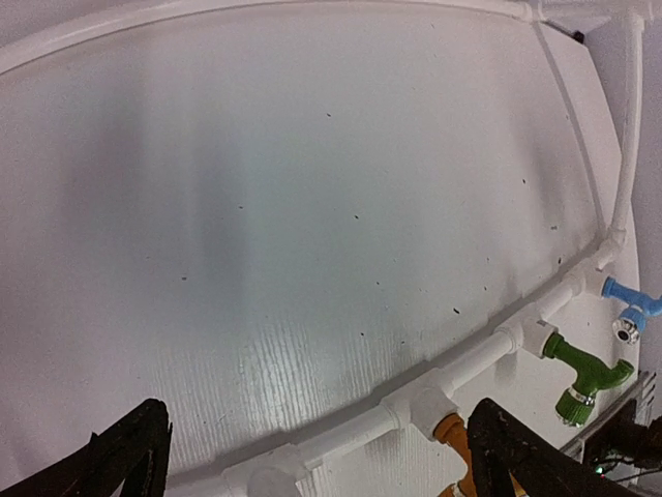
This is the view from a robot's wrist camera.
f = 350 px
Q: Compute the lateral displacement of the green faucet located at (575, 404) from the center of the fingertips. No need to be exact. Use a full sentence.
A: With respect to the gripper tips, the lateral displacement of the green faucet located at (575, 404) is 0.26m right.
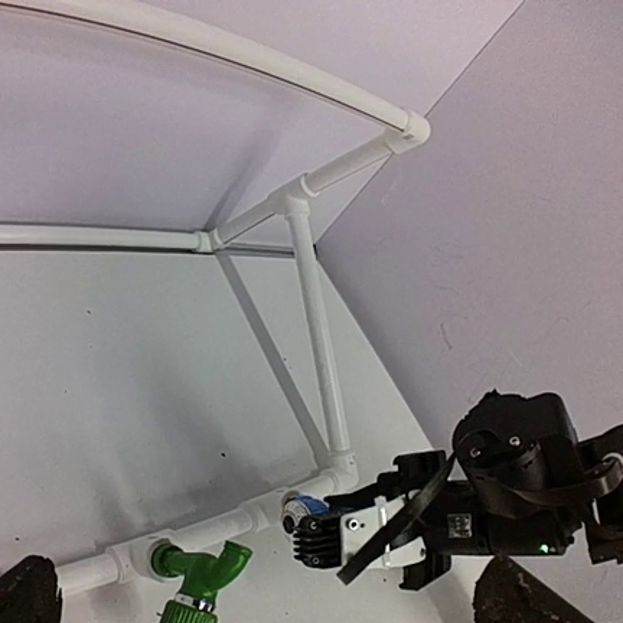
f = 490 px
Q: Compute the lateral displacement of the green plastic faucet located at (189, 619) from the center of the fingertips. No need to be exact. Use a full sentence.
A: With respect to the gripper tips, the lateral displacement of the green plastic faucet located at (189, 619) is 0.05m left.
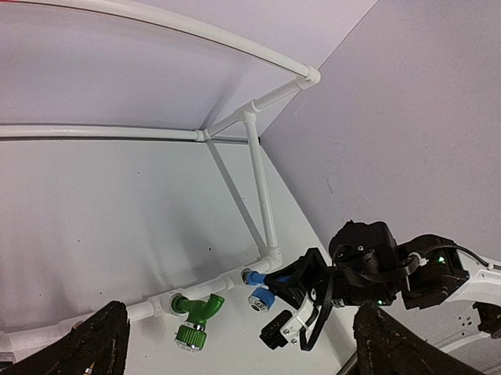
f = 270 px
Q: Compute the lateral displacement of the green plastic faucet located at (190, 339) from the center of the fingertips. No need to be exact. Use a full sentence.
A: With respect to the gripper tips, the lateral displacement of the green plastic faucet located at (190, 339) is 0.07m left.
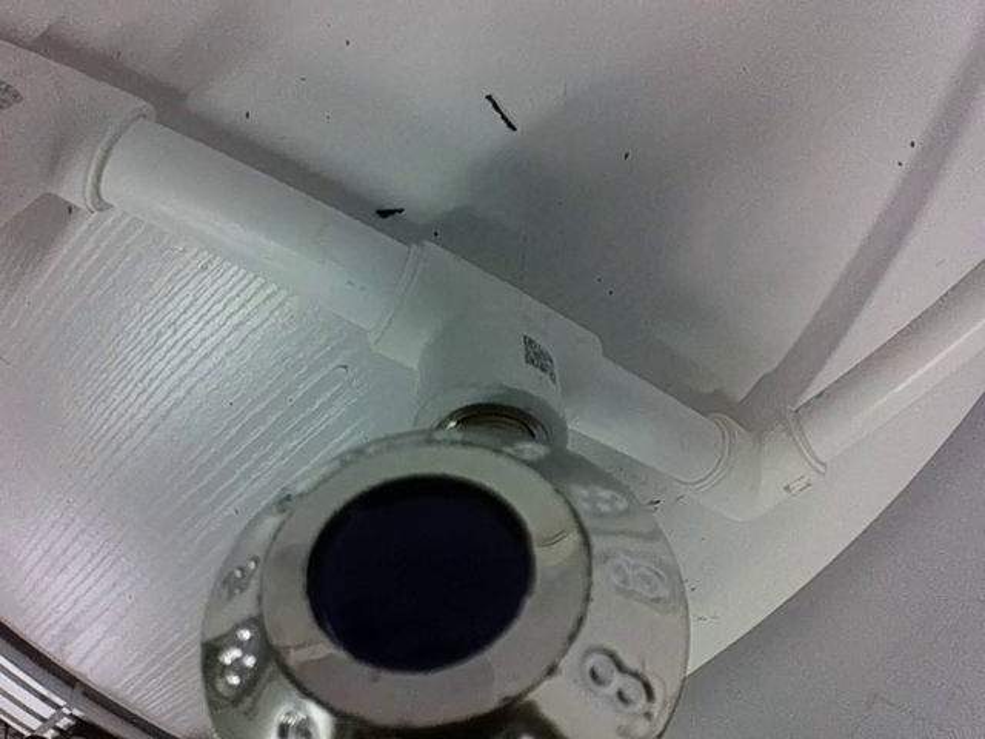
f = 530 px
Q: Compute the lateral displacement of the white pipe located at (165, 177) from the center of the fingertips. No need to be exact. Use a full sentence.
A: With respect to the gripper tips, the lateral displacement of the white pipe located at (165, 177) is 0.08m left.
